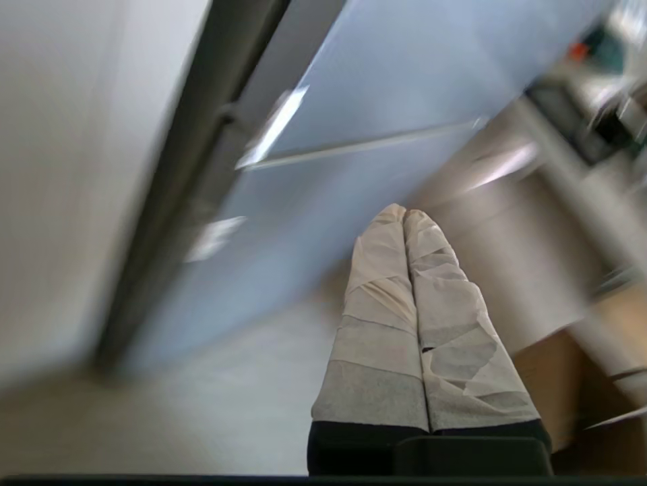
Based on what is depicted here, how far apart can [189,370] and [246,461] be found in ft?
0.82

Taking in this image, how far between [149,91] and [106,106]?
3.6 cm

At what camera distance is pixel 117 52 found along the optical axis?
0.34m

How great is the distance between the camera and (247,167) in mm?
472

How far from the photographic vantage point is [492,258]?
78.70 inches

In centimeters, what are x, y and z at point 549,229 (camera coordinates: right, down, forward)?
(128.1, -8.1, 240.9)

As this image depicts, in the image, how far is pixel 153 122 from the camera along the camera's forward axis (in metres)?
0.42

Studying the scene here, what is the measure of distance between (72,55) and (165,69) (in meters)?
0.07

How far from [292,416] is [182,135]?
0.87m

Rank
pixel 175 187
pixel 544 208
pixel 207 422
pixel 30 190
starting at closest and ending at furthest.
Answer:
pixel 30 190, pixel 175 187, pixel 207 422, pixel 544 208

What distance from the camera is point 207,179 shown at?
1.631 feet

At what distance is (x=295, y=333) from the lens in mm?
1237

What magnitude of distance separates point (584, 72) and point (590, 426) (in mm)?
1247

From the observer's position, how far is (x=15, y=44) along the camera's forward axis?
29.2cm

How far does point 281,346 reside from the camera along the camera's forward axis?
4.007 ft

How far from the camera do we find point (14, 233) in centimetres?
44.4

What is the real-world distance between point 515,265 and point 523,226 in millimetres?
340

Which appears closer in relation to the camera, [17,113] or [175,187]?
[17,113]

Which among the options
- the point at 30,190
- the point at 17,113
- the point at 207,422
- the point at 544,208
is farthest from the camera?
the point at 544,208

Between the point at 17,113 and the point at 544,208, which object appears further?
the point at 544,208

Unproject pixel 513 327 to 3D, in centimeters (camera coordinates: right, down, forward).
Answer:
(79.0, 35.0, 178.3)

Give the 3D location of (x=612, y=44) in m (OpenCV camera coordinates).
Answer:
(0.972, -0.671, 1.410)

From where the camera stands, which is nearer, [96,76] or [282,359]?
[96,76]
